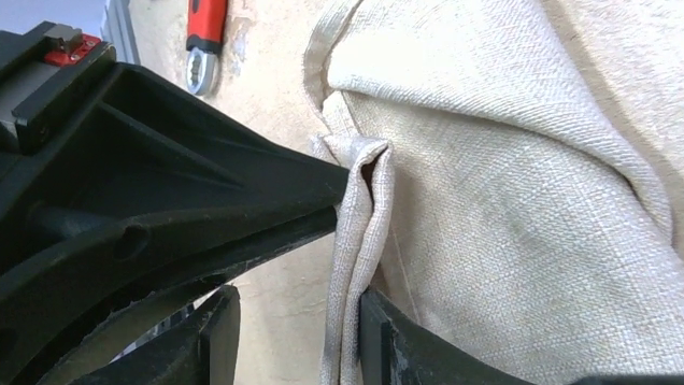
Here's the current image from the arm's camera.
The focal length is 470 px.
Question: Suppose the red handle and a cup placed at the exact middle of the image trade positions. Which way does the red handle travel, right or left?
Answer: right

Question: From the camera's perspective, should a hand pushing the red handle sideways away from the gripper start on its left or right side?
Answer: right

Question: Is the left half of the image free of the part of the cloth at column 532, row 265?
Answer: yes

